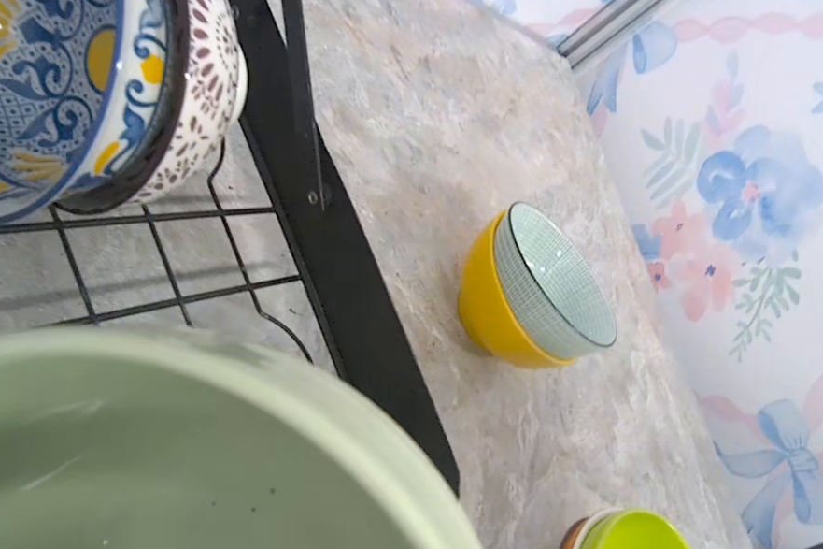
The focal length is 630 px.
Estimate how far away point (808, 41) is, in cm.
69.4
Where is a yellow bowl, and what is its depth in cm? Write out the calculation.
Position in the image: (487, 314)
Endpoints: (473, 245), (529, 368)
Size in pixels = √((529 - 473)² + (368 - 245)²) = 135 px
Physical size ≈ 8.4 cm
Distance = focal length · physical size / size in pixels = 630 · 8.4 / 135 = 39.2 cm
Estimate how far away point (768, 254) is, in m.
0.73
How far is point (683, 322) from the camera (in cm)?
78.6
